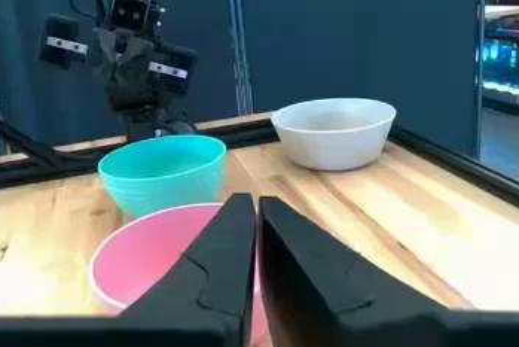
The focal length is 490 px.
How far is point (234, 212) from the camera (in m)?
0.093
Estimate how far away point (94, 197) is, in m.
0.666
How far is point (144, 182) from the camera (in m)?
0.504
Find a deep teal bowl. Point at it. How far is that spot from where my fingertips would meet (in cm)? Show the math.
Where the fingertips would meet: at (254, 218), depth ≈ 10.9 cm
Deep teal bowl: at (186, 173), depth ≈ 50.9 cm
Forward = object depth - fingertip depth = 50.9 - 10.9 = 40.0 cm
Right of the fingertips ≈ -3.2 cm
Down from the fingertips ≈ 2.1 cm
Straight-line distance = sqrt(forward^2 + right^2 + down^2) = sqrt(40.0^2 + (-3.2)^2 + 2.1^2) = 40.2 cm
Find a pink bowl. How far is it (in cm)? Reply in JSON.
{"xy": [137, 255], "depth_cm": 40.0}
